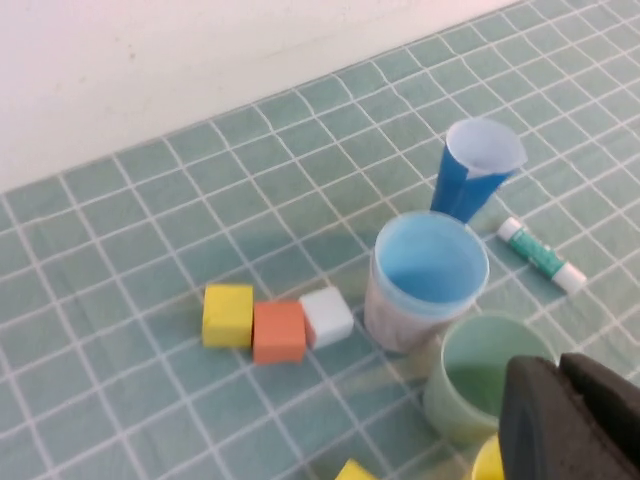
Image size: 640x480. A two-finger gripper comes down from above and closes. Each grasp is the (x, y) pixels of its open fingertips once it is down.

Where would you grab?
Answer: [[240, 372], [267, 298]]

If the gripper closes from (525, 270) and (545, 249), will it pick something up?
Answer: Yes

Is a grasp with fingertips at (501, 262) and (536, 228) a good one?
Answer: Yes

